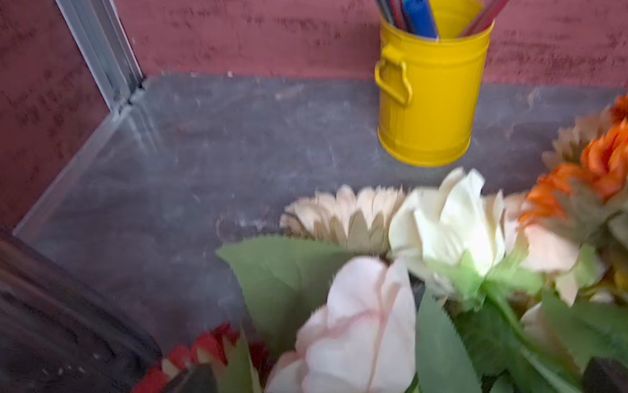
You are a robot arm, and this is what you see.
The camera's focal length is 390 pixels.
Give me the depth of the spot at pixel (393, 143). (Unit: cm)
Answer:
Estimated at 34.1 centimeters.
Does the spot at pixel (317, 39) or the pale pink rose at (361, 338) sit farther from the camera?
Answer:
Looks like the spot at pixel (317, 39).
From where this photo was taken, how far away is the spot at pixel (313, 11) (cm)?
Answer:
Its depth is about 42.3 centimeters.
What's the length of the vector from the pale pink rose at (361, 338) to the spot at pixel (317, 39) (cm)?
Answer:
Roughly 35.8 centimeters.
